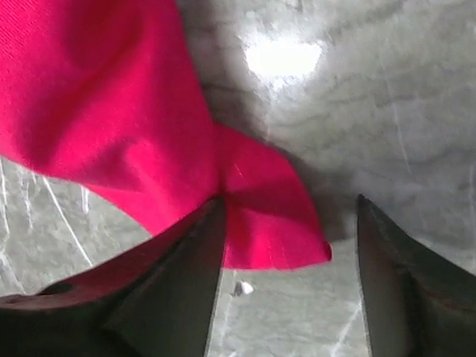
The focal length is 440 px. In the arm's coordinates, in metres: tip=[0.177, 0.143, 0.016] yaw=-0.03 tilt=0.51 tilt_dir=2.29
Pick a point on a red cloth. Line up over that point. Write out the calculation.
Red cloth: at (64, 71)
Where the gripper would land: (289, 209)
Offset right in the picture ~ -0.045 m
Offset up in the picture ~ 0.054 m
Picture right, in the arm's axes = (cos(yaw), sin(yaw)) = (cos(-0.03), sin(-0.03)) = (1.000, -0.030)
Picture up, in the arm's axes = (-sin(yaw), cos(yaw)) = (0.030, 1.000)
Move = offset right * picture right + offset up * picture up = -0.045 * (1.000, -0.030) + 0.054 * (0.030, 1.000) = (-0.043, 0.055) m
Target = tip + move = (0.177, 0.143) + (-0.043, 0.055) = (0.134, 0.198) m
Distance to move = sqrt((-0.043)**2 + 0.055**2) = 0.070 m
Lined up to begin with (within 0.02 m)? 0.070 >= 0.02, so no
